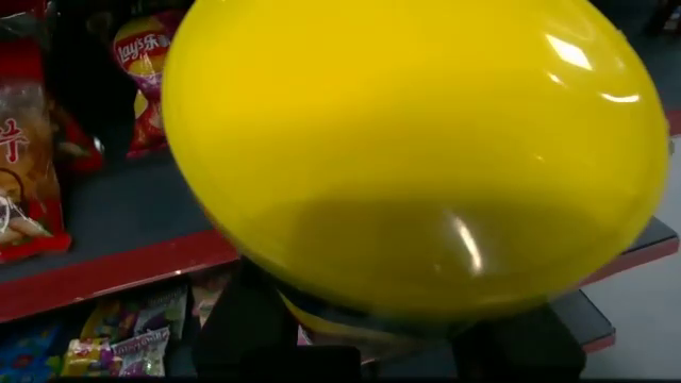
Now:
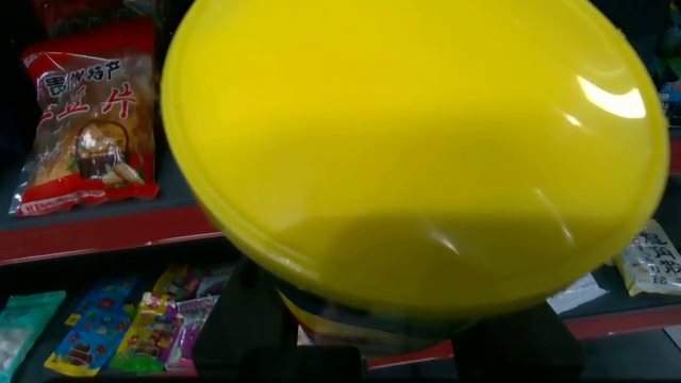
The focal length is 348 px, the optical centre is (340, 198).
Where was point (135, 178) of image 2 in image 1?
[39, 231]
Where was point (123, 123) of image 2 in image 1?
[14, 168]
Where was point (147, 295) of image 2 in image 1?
[74, 342]
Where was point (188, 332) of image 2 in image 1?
[130, 374]
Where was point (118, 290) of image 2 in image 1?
[37, 343]
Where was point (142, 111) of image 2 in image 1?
[37, 150]
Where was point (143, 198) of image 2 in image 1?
[52, 253]
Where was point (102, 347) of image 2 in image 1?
out of view
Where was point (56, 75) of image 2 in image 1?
out of view
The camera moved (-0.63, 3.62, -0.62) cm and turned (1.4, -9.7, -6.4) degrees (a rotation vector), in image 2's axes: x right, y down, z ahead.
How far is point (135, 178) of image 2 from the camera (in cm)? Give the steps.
Same point in image 1: (39, 231)
Lens distortion: small
Corrected for the turn = (39, 231) rotated by (-1.4, 9.7, 6.4) degrees = (127, 208)
Shift in y = 208 - 178 = 30 px
Pixels from centre = 208 - 198 = 10 px
Depth = (focal length * move down - pixels from centre * move ahead) / shift = (348 * 3.62 - 10 * (-0.62)) / 30 = (1259.76 - (-6.2)) / 30 = 1265.96 / 30 = 42.2 cm
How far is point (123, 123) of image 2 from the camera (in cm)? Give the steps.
Same point in image 1: (14, 168)
Lens distortion: small
Corrected for the turn = (14, 168) rotated by (-1.4, 9.7, 6.4) degrees = (115, 151)
Shift in y = 151 - 123 = 28 px
Pixels from centre = 151 - 198 = -47 px
Depth = (focal length * move down - pixels from centre * move ahead) / shift = (348 * 3.62 - (-47) * (-0.62)) / 28 = (1259.76 - 29.14) / 28 = 1230.62 / 28 = 44.0 cm
